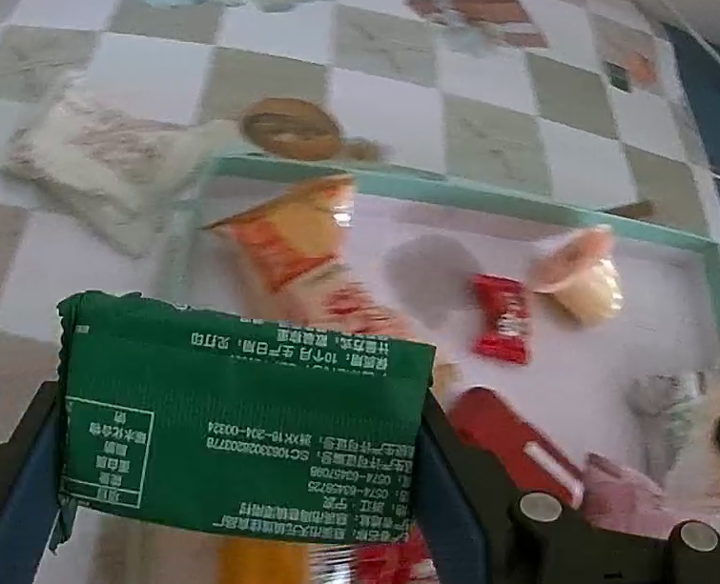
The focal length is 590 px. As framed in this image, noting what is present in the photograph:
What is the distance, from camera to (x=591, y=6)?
16.04 inches

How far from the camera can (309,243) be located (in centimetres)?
22.1

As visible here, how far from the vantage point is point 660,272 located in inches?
12.46

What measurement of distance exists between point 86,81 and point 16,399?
0.175 meters

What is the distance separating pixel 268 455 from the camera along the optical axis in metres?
0.098

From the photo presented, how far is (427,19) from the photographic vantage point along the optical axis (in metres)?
0.359

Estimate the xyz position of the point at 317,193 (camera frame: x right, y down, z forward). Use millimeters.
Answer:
(-17, -40, 236)

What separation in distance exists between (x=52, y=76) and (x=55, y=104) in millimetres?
47

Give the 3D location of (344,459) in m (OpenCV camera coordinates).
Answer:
(-0.002, 0.030, 0.101)

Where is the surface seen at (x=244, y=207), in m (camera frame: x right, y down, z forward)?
(-0.052, -0.038, 0.259)

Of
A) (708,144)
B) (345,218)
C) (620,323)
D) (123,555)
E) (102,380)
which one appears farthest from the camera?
(708,144)

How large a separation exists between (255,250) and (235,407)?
13.4cm

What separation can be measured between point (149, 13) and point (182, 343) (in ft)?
0.941

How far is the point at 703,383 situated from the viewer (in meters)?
0.251

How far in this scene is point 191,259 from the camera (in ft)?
0.796

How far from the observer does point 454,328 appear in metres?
0.269

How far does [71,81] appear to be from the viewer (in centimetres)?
24.8

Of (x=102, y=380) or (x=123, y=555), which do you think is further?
(x=123, y=555)

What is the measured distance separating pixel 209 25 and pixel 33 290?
188mm

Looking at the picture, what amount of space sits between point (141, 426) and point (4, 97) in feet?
0.844

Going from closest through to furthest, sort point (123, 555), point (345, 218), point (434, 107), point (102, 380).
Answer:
1. point (102, 380)
2. point (123, 555)
3. point (345, 218)
4. point (434, 107)

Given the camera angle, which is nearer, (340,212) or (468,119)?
(340,212)

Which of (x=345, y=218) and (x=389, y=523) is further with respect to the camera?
(x=345, y=218)
